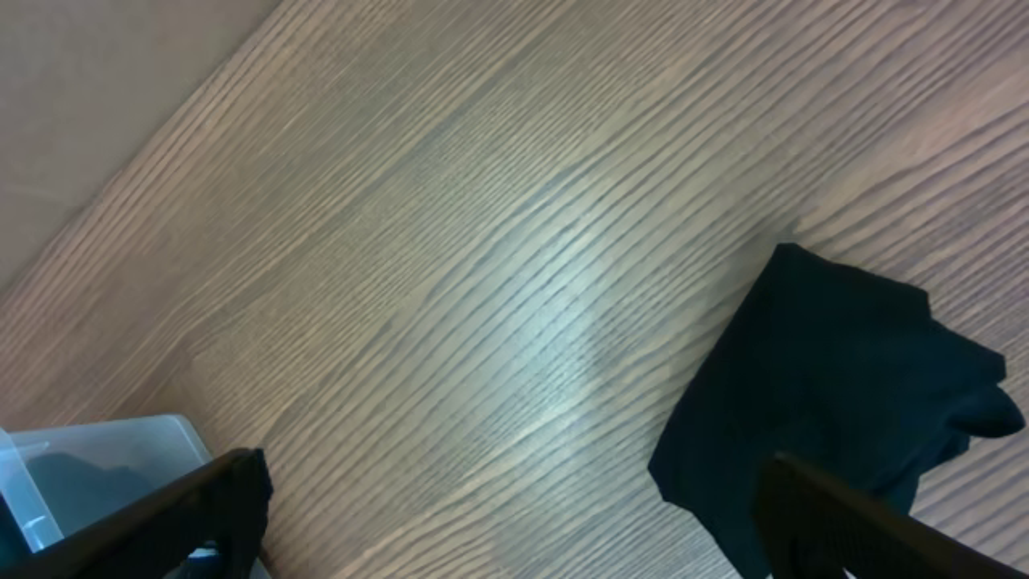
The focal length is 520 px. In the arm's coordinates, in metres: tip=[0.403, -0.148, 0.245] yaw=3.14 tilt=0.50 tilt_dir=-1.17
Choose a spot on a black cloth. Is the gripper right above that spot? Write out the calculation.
Black cloth: at (841, 383)
Where the gripper would land: (592, 350)
Gap right in the picture ≈ 0.137 m
Gap up in the picture ≈ -0.012 m
Picture right, in the arm's axes = (cos(yaw), sin(yaw)) = (cos(3.14), sin(3.14)) = (-1.000, 0.002)
Picture up, in the arm's axes = (-sin(yaw), cos(yaw)) = (-0.002, -1.000)
Move = gap right * picture right + gap up * picture up = 0.137 * (-1.000, 0.002) + (-0.012) * (-0.002, -1.000) = (-0.137, 0.012) m
Goal = tip + move = (0.403, -0.148) + (-0.137, 0.012) = (0.266, -0.136) m
Length of the move = sqrt((-0.137)^2 + 0.012^2) = 0.138 m
Lined up (within 0.02 m)? 0.138 >= 0.02, so no
